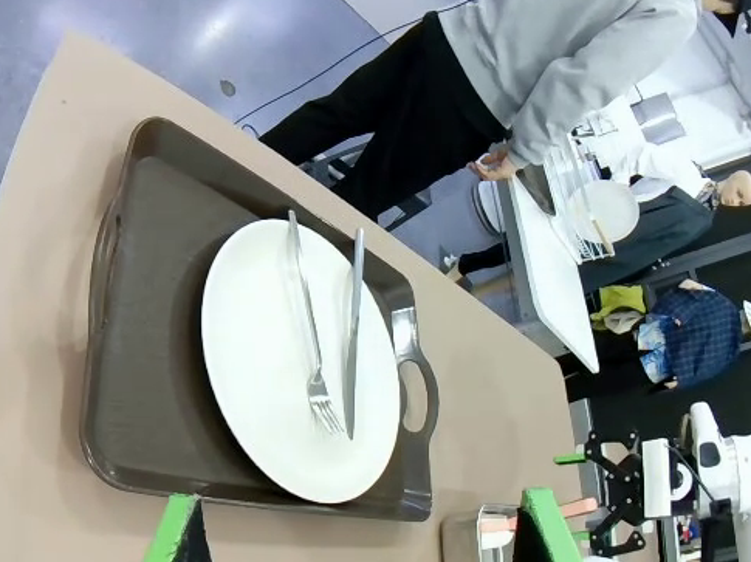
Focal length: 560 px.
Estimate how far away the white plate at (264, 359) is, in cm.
48.3
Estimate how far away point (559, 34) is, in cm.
95.3
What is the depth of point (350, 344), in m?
0.548
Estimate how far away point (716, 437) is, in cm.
49.5
